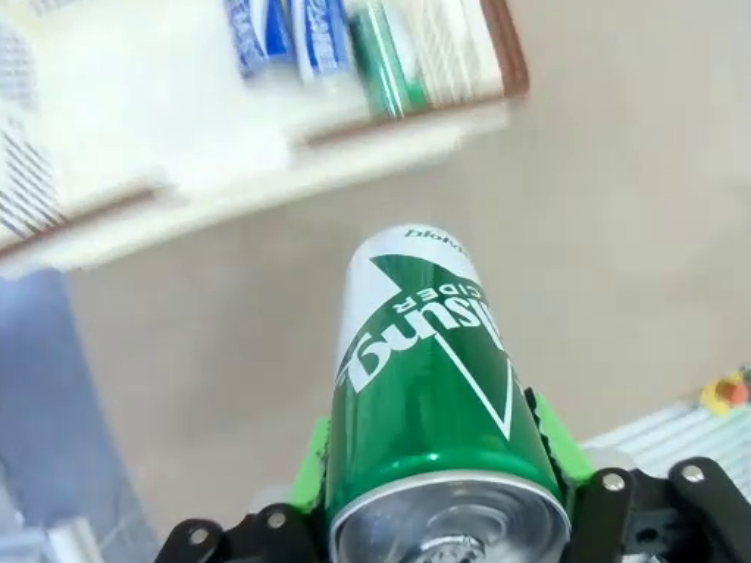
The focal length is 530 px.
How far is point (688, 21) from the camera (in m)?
0.552
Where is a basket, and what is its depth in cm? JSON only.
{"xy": [96, 106], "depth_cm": 42.9}
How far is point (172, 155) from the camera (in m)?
0.452
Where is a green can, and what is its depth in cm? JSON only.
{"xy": [448, 519], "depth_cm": 9.9}
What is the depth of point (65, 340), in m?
1.141
